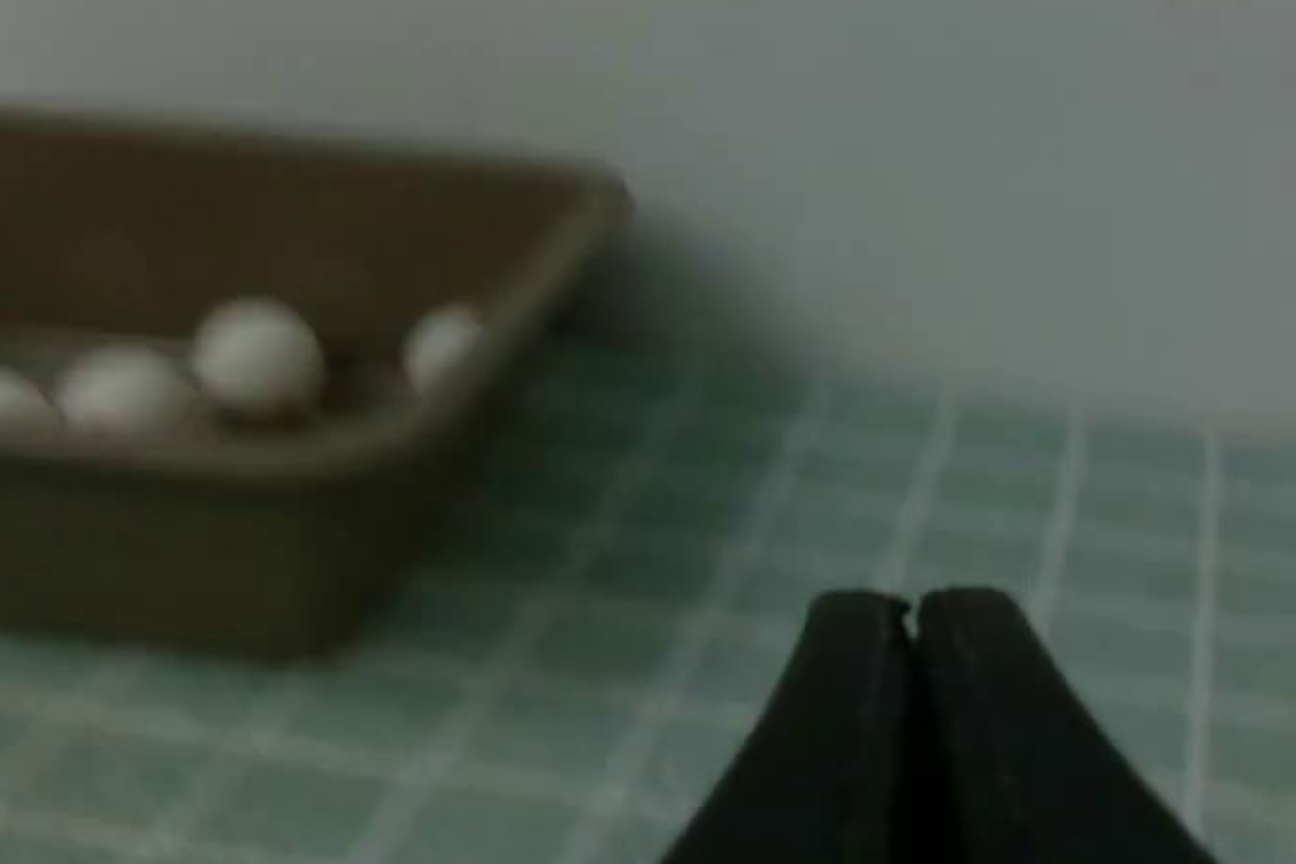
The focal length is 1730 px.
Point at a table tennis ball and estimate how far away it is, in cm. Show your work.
Location: (254, 351)
Opposite edges: (257, 297), (257, 418)
Size in the image = 418 - 297 = 121 px
Physical size ~ 4.2 cm
Distance = focal length * physical size / size in the image = 1730 * 4.2 / 121 = 60.0 cm
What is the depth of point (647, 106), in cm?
62.1
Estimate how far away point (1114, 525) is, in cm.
59.4
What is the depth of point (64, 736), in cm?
47.3
